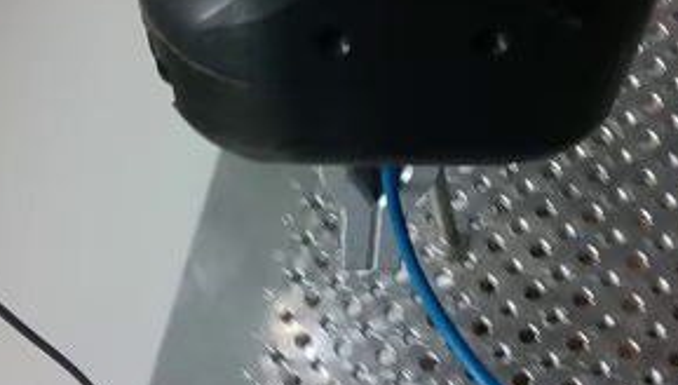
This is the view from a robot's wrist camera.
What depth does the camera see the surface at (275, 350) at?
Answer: 13.3 inches
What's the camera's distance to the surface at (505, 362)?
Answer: 12.2 inches
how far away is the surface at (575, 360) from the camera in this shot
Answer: 12.0 inches
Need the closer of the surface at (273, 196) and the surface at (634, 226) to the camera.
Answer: The surface at (634, 226)
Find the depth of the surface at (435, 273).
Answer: 13.2 inches
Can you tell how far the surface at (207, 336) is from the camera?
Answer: 13.7 inches
